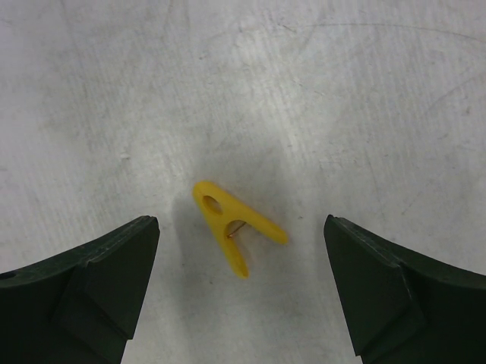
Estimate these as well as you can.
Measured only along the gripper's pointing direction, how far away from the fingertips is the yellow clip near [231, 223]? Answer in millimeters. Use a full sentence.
In the pointing direction, the distance still to close between the jaws and the yellow clip near [231, 223] is 9 millimeters.

